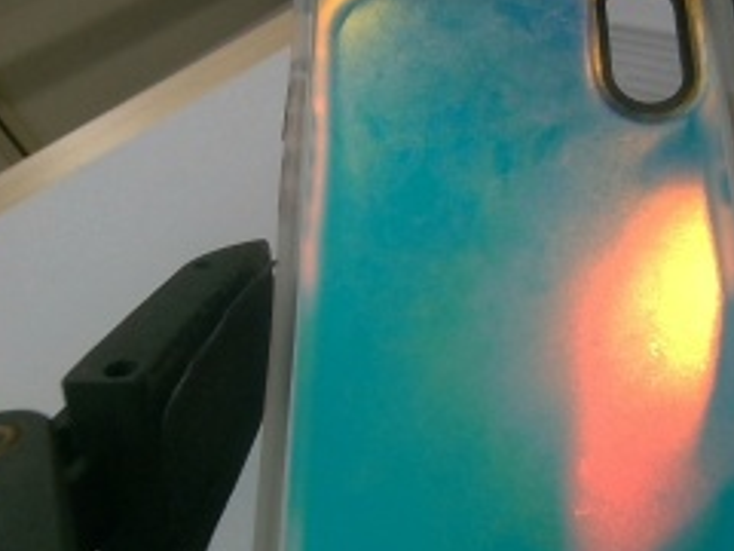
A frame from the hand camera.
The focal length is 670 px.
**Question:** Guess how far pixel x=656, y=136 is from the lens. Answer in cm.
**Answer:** 9 cm from the camera.

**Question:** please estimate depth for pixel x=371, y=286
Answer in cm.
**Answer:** I'd estimate 9 cm.

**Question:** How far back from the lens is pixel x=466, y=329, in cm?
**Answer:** The camera is 9 cm from pixel x=466, y=329.

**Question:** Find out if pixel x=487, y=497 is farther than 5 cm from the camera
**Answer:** yes

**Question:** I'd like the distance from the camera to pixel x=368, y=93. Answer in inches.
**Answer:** I'd say 4 in.

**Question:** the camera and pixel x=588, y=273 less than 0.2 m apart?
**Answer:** yes

